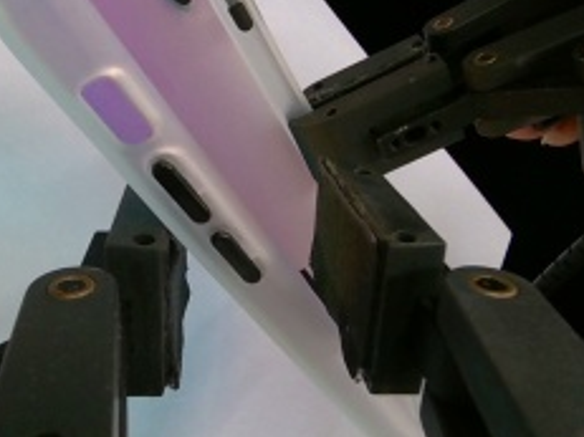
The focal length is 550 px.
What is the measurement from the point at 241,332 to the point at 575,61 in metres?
0.146

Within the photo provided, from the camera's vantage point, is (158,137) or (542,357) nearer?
(542,357)

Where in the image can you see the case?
(188, 102)

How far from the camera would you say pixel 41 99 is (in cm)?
19.8

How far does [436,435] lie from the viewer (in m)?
0.079

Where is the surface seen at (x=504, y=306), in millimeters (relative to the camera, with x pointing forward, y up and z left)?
(74, -11, -26)

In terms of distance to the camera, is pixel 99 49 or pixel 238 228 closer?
pixel 99 49

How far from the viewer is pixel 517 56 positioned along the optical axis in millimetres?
126

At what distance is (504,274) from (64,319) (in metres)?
0.060

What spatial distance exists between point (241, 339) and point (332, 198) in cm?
13.1

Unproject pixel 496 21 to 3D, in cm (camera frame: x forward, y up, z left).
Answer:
(14.3, 4.9, -5.0)

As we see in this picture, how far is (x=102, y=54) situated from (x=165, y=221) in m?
0.027

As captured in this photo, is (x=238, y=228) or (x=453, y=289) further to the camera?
(x=238, y=228)

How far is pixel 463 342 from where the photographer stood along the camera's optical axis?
71mm

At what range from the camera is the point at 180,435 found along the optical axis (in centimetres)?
17.5

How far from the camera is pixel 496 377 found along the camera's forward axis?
0.063m

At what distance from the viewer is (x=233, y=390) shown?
20.0 centimetres

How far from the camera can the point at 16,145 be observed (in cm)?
18.0
